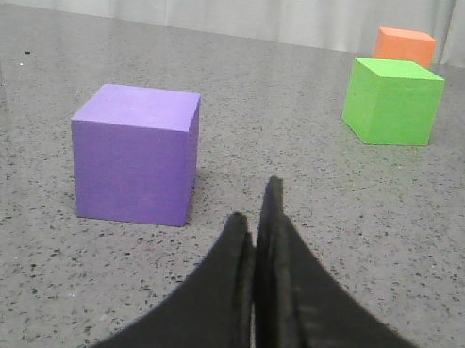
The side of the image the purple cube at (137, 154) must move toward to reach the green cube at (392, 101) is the right.
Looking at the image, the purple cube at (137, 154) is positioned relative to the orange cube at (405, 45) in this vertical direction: down.
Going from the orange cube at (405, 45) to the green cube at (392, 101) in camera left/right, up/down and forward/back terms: 2.6 in left, 3.3 in down and 7.2 in back.
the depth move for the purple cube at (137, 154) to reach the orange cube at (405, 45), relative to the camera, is farther
